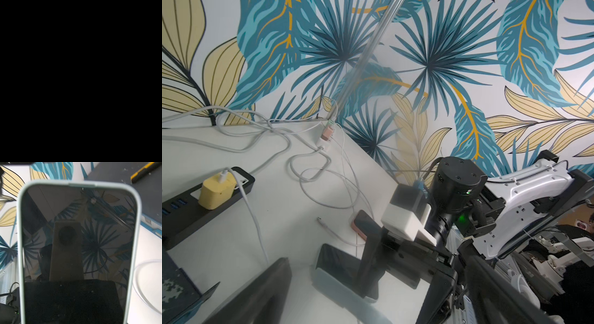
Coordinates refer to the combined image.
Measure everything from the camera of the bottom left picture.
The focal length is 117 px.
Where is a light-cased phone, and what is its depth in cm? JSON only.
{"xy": [74, 265], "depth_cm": 7.3}
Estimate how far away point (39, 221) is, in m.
0.067
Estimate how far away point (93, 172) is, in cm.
46.0
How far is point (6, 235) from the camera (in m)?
0.534
